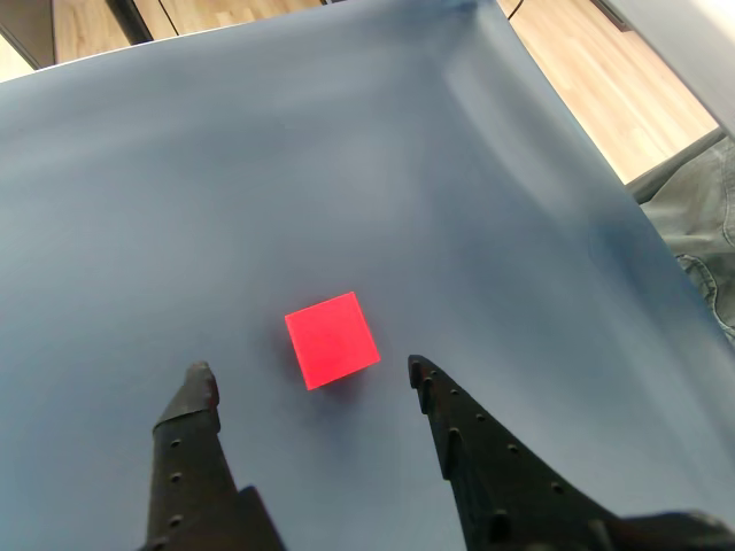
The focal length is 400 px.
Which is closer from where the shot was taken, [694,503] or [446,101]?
[694,503]

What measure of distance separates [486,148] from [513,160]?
19mm

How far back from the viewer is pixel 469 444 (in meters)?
0.092

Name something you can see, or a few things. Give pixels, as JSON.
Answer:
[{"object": "red cube", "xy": [332, 340]}, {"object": "desk", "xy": [343, 171]}]

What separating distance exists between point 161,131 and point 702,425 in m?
0.346

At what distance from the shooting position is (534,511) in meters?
0.072

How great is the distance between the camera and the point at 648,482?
0.192m

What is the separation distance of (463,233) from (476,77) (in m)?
0.119

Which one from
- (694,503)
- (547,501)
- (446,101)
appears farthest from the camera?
(446,101)

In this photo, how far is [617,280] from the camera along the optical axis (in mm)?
227

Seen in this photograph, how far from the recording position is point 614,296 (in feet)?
0.733

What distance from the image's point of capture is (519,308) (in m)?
0.219

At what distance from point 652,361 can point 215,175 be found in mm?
267

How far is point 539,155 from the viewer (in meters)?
0.252

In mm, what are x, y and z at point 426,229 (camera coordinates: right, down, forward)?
(36, -31, 234)

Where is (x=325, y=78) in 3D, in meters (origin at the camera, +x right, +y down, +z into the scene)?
(-0.027, -0.135, 0.267)

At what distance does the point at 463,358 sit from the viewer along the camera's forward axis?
209 mm
